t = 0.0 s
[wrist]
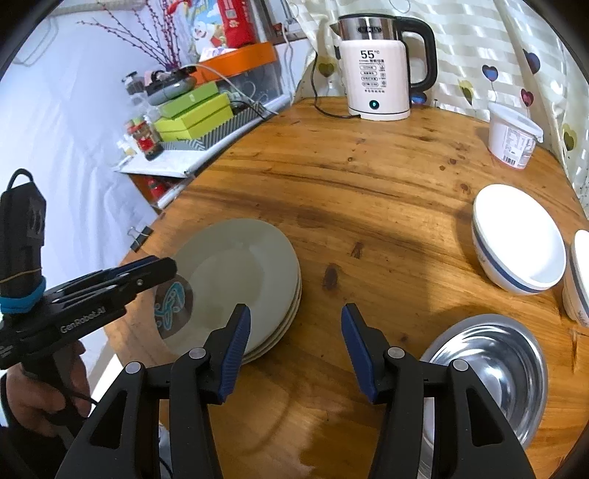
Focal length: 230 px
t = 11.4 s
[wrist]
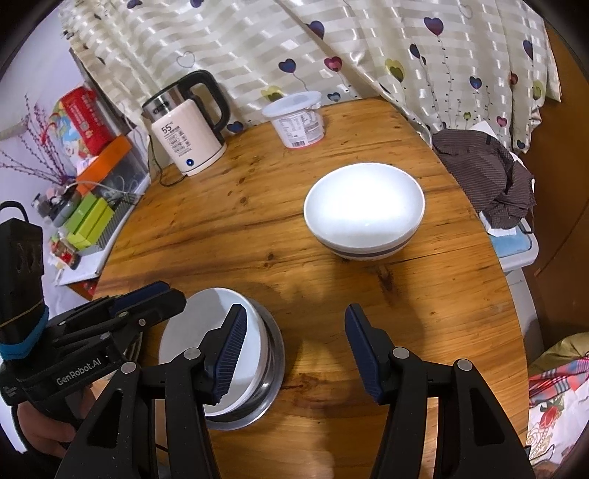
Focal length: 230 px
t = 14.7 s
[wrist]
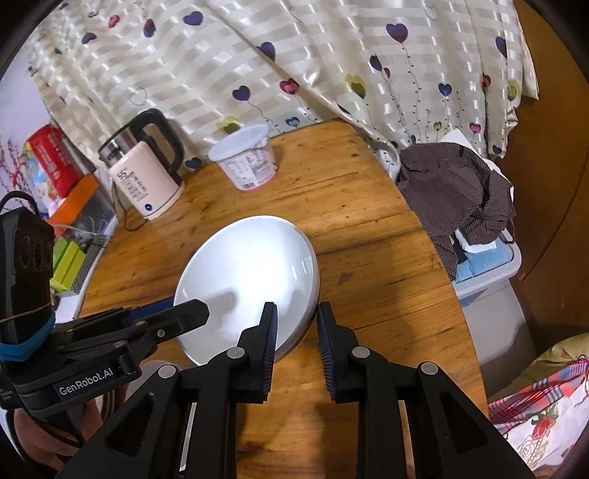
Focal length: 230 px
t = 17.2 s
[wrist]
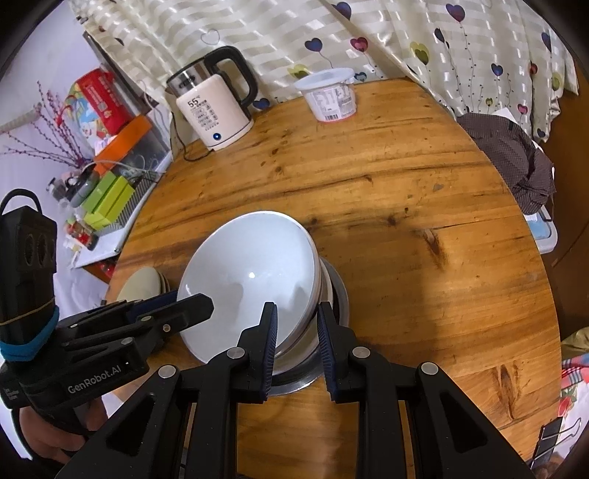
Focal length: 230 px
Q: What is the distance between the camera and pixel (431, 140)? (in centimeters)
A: 26.4
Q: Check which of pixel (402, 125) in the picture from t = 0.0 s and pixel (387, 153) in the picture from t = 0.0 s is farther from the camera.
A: pixel (402, 125) in the picture from t = 0.0 s
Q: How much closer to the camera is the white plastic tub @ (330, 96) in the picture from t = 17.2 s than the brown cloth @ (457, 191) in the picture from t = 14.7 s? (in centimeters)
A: 11.3
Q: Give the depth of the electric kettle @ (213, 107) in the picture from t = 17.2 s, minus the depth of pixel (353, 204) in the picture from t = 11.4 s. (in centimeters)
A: 19.1
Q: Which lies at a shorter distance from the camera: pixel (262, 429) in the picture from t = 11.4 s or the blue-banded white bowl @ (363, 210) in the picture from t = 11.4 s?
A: pixel (262, 429) in the picture from t = 11.4 s
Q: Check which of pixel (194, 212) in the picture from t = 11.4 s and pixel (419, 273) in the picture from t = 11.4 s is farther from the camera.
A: pixel (194, 212) in the picture from t = 11.4 s
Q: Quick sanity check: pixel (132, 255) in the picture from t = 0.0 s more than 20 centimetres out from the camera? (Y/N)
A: Y
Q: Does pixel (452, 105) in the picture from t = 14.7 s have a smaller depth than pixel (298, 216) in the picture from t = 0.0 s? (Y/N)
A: N
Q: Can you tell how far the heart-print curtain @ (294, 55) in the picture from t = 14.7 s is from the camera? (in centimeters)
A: 34.4
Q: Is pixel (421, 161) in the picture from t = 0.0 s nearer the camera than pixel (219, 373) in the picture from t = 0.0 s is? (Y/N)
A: N
